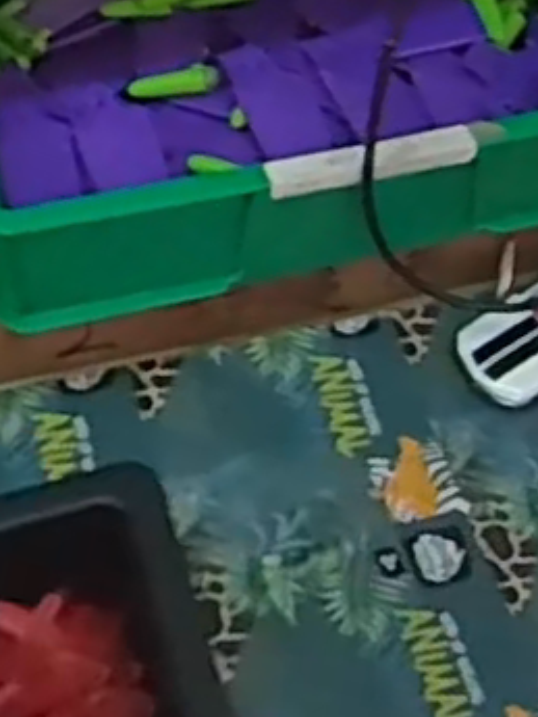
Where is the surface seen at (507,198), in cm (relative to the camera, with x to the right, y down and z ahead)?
(12.1, -8.1, 68.8)

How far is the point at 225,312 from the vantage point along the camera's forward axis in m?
0.736

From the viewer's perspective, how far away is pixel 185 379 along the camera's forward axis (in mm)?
715

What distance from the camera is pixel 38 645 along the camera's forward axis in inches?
22.66

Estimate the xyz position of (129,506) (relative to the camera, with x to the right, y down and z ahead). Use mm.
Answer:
(-56, 58, 575)

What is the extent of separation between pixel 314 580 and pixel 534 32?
11.93 inches

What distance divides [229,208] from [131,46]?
0.445 feet

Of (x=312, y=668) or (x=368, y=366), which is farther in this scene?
(x=368, y=366)

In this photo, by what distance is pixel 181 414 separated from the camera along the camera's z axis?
2.310 feet

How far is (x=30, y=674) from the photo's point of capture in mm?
571

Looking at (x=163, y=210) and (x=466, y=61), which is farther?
(x=466, y=61)

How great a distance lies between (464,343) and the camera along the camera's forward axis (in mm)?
722

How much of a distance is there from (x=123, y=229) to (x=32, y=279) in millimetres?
51

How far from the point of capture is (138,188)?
2.082 feet

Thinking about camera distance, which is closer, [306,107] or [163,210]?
[163,210]

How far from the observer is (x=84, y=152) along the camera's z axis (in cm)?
66.1

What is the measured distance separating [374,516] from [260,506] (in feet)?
0.181

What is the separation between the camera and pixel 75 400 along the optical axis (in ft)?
2.331

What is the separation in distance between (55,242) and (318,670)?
0.727ft

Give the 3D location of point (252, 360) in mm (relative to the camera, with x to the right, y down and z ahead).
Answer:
(-8, 0, 723)

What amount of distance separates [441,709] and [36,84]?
35.6 centimetres
